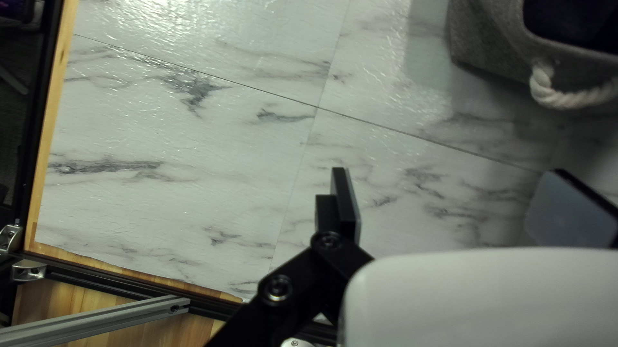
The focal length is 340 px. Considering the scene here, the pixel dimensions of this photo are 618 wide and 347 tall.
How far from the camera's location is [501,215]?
44.5 cm

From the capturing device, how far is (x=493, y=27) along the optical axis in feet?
1.151

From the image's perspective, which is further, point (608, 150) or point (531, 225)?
point (608, 150)

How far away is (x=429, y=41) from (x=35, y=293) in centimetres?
60.8

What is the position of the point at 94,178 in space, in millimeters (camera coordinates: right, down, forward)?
(-259, 4, 428)

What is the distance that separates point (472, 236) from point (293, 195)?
0.802 feet

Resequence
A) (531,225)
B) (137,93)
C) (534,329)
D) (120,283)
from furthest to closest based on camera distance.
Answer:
(120,283)
(137,93)
(531,225)
(534,329)

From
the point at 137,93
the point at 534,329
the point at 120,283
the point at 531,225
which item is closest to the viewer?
the point at 534,329

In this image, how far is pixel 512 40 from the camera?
0.310 m

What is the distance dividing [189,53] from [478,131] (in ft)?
1.212

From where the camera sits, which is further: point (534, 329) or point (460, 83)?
point (460, 83)

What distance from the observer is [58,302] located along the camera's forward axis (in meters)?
0.460

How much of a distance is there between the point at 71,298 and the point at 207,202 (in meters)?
0.232

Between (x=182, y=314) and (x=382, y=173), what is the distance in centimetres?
33.1

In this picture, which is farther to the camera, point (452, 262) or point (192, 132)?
point (192, 132)

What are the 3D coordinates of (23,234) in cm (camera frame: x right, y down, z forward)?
(-36.3, 7.8, 44.7)

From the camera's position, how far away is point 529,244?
452mm

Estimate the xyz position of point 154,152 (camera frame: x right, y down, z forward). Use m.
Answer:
(-0.182, -0.029, 0.425)

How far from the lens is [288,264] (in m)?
0.106

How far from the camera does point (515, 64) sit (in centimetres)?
37.0

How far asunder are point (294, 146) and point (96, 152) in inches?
9.75

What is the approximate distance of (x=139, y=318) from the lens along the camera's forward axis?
398 mm

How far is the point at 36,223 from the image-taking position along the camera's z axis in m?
0.441
